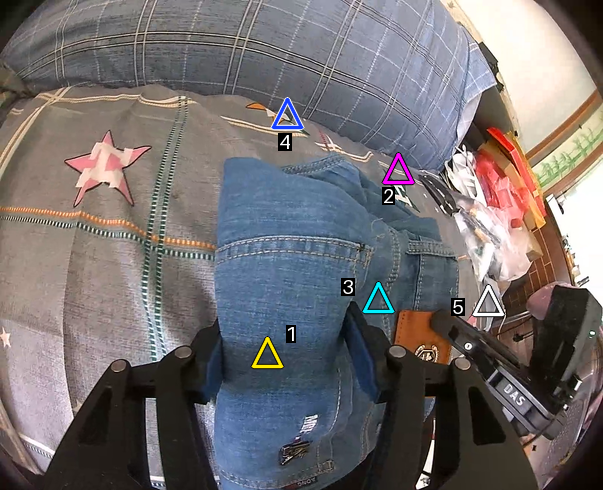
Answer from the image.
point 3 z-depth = 5.6 in
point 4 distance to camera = 13.9 in
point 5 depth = 16.8 in
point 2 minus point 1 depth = 14.5 in
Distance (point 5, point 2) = 16.2 in
